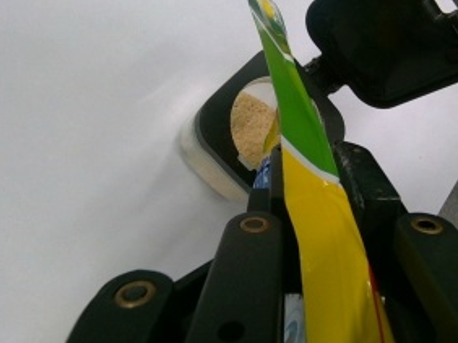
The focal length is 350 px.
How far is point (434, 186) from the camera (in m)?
0.36
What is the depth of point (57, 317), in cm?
21.5
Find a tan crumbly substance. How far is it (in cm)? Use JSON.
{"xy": [252, 114], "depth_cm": 19.5}
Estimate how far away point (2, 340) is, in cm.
20.3
